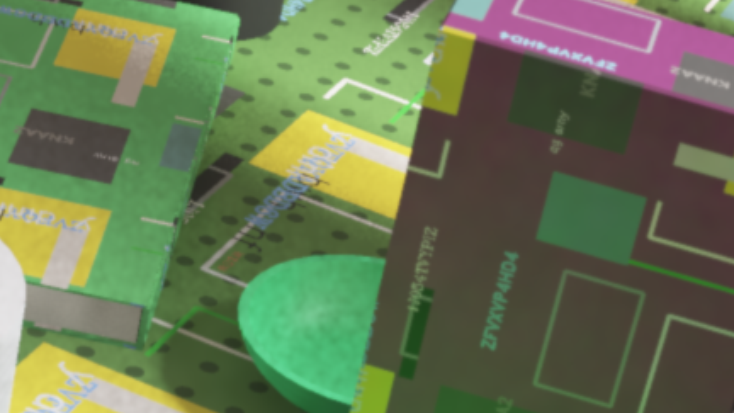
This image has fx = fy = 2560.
- Judge whether the box at (x=568, y=310) lies more than 30 centimeters away from the camera. Yes or no?
= yes
- Judge whether the book at (x=24, y=113) lies more than 100 centimeters away from the camera. Yes or no?
= no
- Judge whether pixel (x=87, y=323) lies more than 40 centimeters away from the camera. Yes or no?
= yes
- Judge whether pixel (x=318, y=198) lies more than 100 centimeters away from the camera. Yes or no?
= no
- Judge whether pixel (x=141, y=124) lies more than 40 centimeters away from the camera. Yes or no?
= yes
- Judge whether pixel (x=644, y=264) lies more than 100 centimeters away from the camera. Yes or no?
= no
- What's the depth of pixel (x=733, y=228) in this frame, in cm? Leave out the unit.
= 56.1
